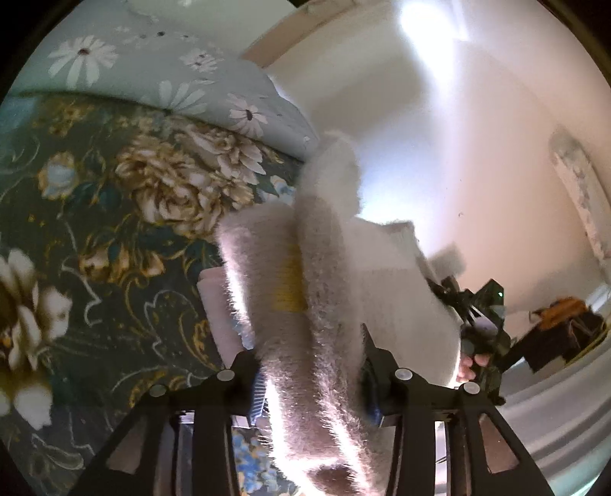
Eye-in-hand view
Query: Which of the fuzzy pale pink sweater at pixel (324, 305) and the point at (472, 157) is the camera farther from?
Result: The point at (472, 157).
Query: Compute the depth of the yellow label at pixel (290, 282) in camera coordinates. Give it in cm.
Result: 10 cm.
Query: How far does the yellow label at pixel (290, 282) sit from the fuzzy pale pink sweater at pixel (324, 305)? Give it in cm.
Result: 2 cm.
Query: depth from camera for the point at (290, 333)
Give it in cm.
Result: 9 cm.
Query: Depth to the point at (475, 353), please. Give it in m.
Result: 0.28 m.
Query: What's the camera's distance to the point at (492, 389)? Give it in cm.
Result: 22 cm.
